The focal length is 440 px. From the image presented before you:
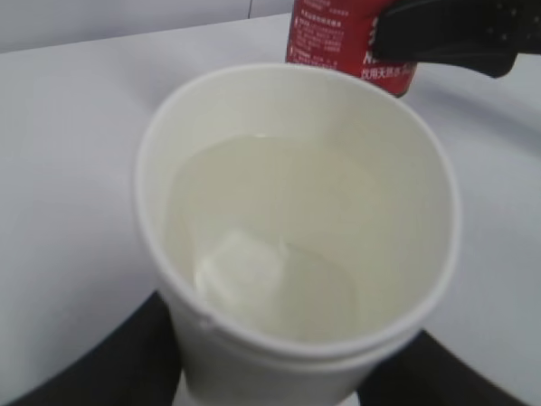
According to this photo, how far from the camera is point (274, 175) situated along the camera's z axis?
0.12 meters

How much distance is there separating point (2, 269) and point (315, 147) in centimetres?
14.8

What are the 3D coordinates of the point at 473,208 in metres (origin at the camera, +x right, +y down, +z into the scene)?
(0.130, 0.003, 0.288)

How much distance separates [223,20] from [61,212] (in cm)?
31.8

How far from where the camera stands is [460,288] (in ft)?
0.76

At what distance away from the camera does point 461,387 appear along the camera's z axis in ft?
0.25

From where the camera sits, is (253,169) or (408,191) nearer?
(408,191)

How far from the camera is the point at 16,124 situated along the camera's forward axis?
0.26m

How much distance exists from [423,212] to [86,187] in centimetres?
19.1

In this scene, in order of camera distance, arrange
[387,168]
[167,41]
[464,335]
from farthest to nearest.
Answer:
[167,41]
[464,335]
[387,168]

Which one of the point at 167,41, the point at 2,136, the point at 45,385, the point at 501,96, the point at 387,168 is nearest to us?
the point at 45,385

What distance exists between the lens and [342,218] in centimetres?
11.8

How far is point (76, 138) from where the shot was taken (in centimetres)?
25.8

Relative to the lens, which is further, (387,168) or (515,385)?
(515,385)

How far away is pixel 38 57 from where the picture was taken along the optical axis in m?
0.32

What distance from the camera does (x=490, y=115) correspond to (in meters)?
0.41

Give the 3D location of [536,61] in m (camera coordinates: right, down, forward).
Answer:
(0.336, -0.180, 0.564)

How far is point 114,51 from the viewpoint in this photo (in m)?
0.35

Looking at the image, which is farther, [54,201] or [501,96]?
[501,96]

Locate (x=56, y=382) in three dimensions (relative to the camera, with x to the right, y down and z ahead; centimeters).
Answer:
(-3.5, 2.9, 7.4)

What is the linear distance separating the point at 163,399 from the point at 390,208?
0.07 m

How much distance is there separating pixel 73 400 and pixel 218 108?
0.196ft

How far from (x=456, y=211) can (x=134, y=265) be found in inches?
6.14
